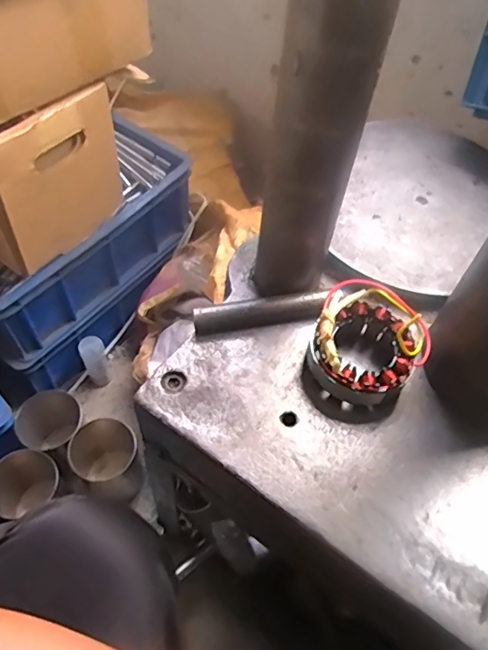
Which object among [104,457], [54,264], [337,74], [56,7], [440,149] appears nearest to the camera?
[337,74]

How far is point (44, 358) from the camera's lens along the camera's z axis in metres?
0.793

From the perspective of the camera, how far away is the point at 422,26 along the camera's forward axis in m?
0.840

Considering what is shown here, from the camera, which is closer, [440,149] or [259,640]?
[440,149]

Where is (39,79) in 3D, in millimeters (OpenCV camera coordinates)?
(-214, -256, 542)

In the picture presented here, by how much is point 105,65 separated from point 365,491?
1.751 feet

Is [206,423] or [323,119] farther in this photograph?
[206,423]

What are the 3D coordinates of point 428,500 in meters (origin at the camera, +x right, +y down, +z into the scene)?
(0.142, 0.135, 0.400)

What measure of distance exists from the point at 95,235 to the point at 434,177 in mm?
461

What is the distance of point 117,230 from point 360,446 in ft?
1.684

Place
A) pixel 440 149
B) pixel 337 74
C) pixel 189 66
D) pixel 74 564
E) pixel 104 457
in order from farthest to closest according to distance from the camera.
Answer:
pixel 189 66 > pixel 104 457 > pixel 440 149 > pixel 74 564 > pixel 337 74

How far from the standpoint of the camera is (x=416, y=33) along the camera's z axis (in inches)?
33.29

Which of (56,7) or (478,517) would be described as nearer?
(478,517)

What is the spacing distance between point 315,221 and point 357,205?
146 millimetres

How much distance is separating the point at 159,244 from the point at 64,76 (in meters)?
0.362

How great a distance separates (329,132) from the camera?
0.354 meters

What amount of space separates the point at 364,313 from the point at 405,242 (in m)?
0.118

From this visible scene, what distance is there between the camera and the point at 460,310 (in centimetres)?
41.6

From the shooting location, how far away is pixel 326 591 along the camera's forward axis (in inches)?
25.25

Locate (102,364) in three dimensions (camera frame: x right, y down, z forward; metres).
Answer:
(-0.254, 0.071, 0.933)

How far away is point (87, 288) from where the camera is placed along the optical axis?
31.65 inches

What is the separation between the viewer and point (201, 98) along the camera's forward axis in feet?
3.499

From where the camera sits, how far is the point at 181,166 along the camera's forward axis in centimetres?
83.6
